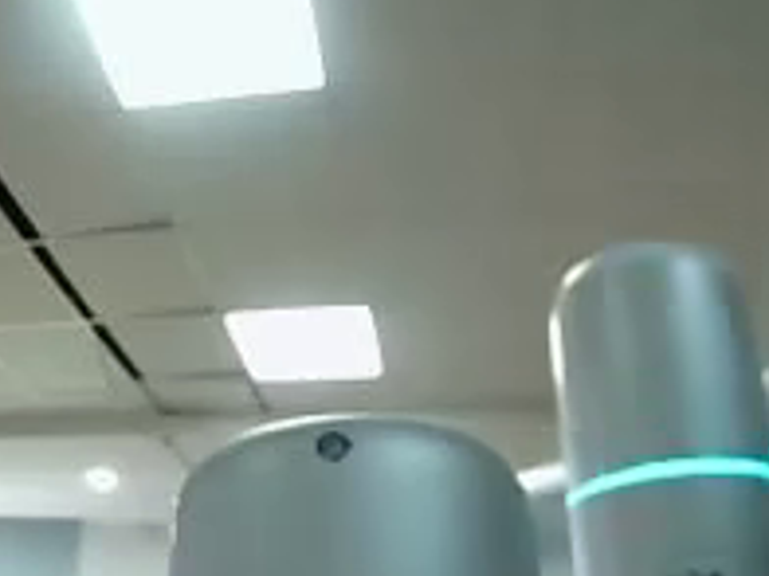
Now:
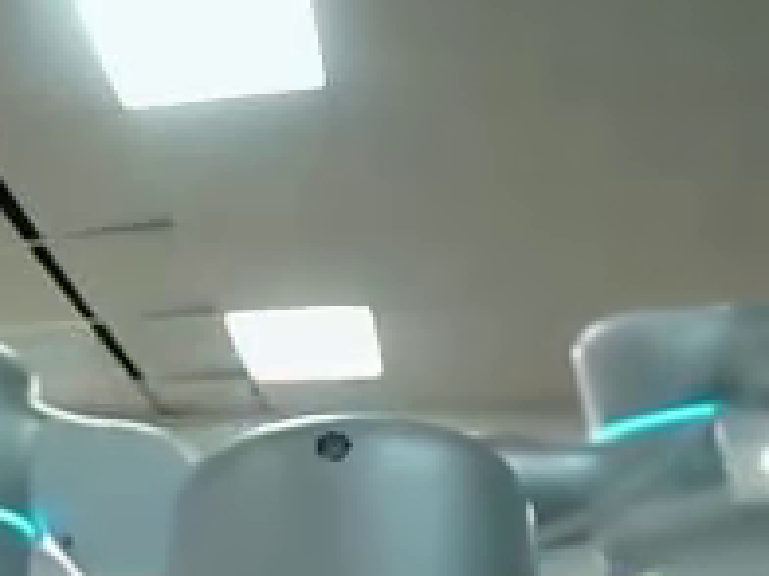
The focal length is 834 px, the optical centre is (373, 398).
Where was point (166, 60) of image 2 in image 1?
[166, 60]
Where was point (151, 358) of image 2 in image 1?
[151, 358]
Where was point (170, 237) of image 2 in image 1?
[170, 237]
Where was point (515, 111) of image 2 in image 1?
[515, 111]
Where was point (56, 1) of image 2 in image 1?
[56, 2]
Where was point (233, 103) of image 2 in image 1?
[232, 104]
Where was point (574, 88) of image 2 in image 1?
[573, 88]
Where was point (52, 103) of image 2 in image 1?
[52, 104]
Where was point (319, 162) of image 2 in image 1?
[318, 162]
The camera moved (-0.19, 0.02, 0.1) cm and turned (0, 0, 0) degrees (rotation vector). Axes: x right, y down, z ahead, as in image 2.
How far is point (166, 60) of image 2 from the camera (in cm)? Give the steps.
Match in image 1: (166, 60)
Lens distortion: too large to triangulate
Depth ≈ 203.4 cm
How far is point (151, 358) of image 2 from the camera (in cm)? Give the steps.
Match in image 1: (151, 358)
Lens distortion: small
Without the rotation = (151, 358) rotated by (0, 0, 0) degrees = (151, 358)
Shift in x = 151 - 151 = 0 px, too small to triangulate
Depth ≈ 368.9 cm
